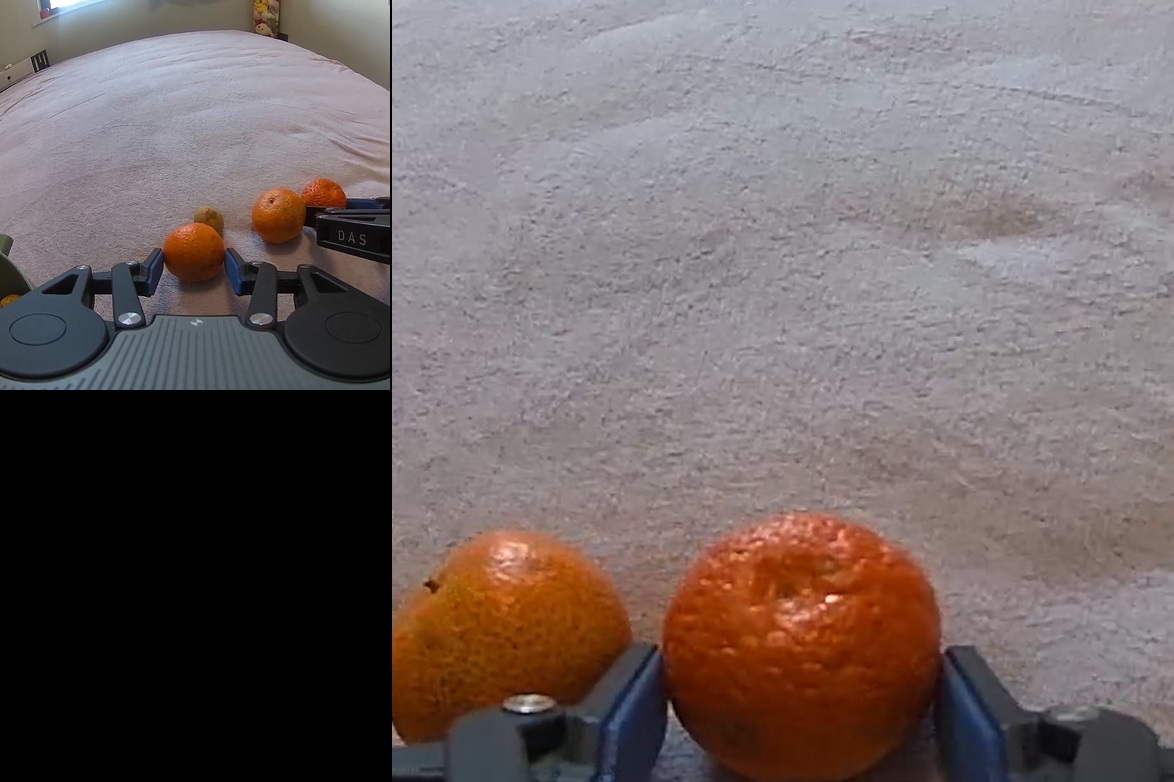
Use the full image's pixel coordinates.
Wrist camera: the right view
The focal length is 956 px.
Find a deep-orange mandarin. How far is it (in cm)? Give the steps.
Location: (803, 641)
Edge pixels: (660, 649), (940, 649)
Span in the image = 940 − 660 = 280 px
Physical span ≈ 4.1 cm
Distance from the camera = focal length × physical span / span in the image = 956 × 4.1 / 280 = 14.0 cm
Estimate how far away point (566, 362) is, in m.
0.246
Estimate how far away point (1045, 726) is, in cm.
10.3
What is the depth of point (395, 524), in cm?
21.6
